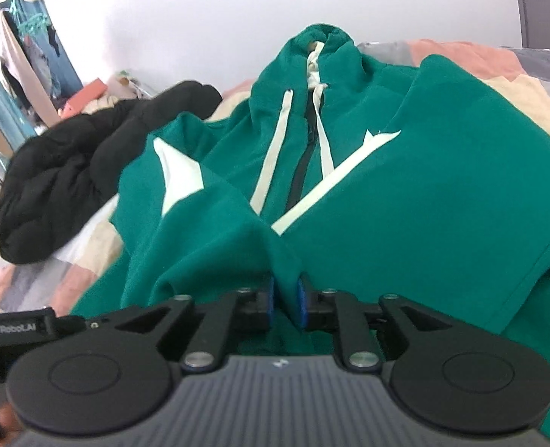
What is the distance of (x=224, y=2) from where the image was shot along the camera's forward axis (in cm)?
120.8

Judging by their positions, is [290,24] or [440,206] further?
[290,24]

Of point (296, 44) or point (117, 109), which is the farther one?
point (117, 109)

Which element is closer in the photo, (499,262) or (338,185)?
(499,262)

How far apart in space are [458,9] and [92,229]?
5.996 ft

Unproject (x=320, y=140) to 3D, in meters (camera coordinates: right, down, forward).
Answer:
(0.052, -0.097, 0.311)

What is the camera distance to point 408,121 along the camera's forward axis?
0.820 ft

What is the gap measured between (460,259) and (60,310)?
0.45m

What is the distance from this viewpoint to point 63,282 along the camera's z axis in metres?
0.33

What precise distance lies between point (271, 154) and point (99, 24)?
6.686 feet

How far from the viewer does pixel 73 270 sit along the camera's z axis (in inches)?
13.60

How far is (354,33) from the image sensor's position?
1.20 meters

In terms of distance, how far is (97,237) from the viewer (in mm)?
379

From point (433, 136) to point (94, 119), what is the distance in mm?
778

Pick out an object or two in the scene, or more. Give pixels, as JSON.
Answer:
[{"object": "bedspread", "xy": [520, 86]}]

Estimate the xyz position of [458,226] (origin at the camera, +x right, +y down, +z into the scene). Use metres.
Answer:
(0.126, 0.003, 0.161)

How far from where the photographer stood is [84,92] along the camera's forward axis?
1.39 metres

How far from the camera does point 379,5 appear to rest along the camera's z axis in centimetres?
104.3
